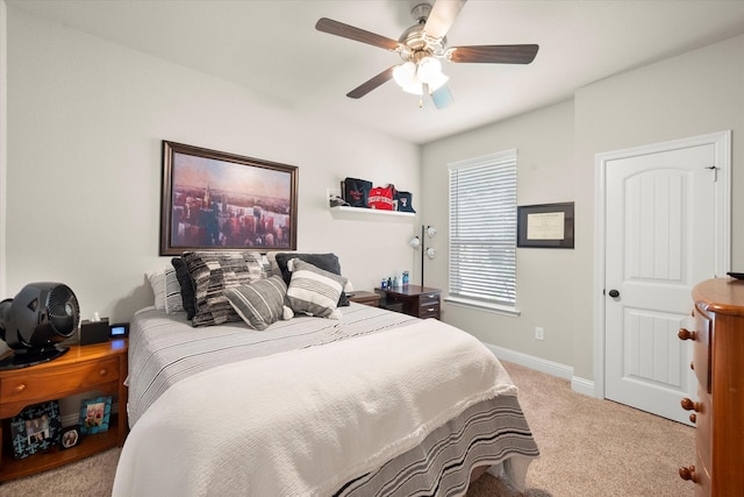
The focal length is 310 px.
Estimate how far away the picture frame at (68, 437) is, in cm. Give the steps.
Endpoints: (70, 426), (70, 448)
Actual size: about 13.7 cm
Apparent size = 448 - 426 = 22 px
Depth = focal length * actual size / apparent size = 310 * 13.7 / 22 = 193.0 cm
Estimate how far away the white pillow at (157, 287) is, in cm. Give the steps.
Endpoints: (155, 270), (161, 309)
Actual size: about 29.2 cm
Apparent size = sqrt((161 - 155)^2 + (309 - 270)^2) = 39 px
Depth = focal length * actual size / apparent size = 310 * 29.2 / 39 = 232.1 cm
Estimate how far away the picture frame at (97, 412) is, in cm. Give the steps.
Endpoints: (96, 396), (96, 434)
Actual size: about 24.4 cm
Apparent size = 434 - 396 = 38 px
Depth = focal length * actual size / apparent size = 310 * 24.4 / 38 = 199.1 cm
